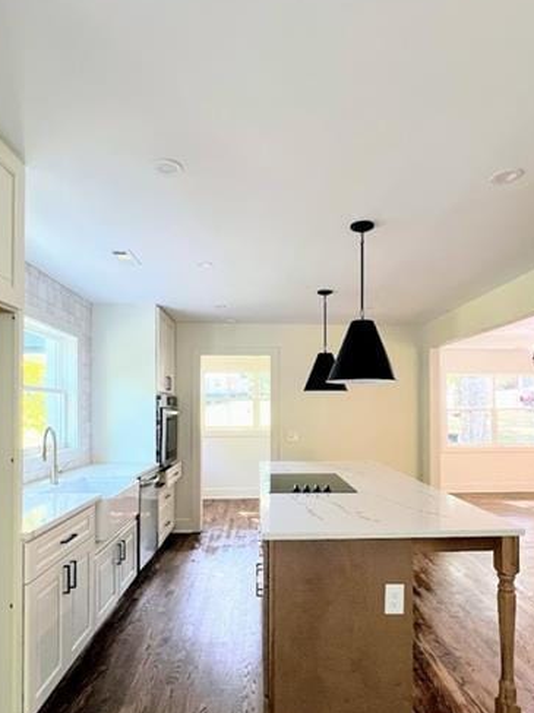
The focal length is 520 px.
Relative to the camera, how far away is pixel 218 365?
8406 millimetres

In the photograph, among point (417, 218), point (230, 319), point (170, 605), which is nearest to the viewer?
point (417, 218)

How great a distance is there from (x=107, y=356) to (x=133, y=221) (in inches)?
92.8

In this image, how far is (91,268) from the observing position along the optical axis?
151 inches

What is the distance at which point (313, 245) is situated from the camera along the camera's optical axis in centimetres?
328

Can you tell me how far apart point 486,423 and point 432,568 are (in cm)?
475

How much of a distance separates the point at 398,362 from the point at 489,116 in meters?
4.73

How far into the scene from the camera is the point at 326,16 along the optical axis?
4.61ft

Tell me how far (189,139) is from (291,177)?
20.1 inches

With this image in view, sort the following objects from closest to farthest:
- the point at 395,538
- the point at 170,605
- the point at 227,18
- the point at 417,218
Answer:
the point at 227,18 → the point at 395,538 → the point at 417,218 → the point at 170,605

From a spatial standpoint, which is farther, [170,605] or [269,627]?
[170,605]

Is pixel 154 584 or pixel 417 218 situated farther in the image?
pixel 154 584

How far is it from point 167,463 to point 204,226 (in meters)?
2.90

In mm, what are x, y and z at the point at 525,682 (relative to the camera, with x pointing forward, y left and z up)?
(2504, -1351, -1702)

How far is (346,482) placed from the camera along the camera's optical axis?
3.43 meters

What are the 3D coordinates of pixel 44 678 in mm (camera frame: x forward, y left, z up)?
(2257, 1012, -1470)

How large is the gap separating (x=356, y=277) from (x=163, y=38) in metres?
2.74

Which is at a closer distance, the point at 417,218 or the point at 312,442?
the point at 417,218

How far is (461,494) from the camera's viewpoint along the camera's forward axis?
825 centimetres

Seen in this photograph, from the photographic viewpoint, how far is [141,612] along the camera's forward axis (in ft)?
11.4

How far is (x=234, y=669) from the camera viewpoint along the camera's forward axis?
2.67 metres

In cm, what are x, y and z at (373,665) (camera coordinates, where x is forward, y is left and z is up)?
(211, -46, -134)

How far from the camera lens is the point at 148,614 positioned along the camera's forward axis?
11.3 feet
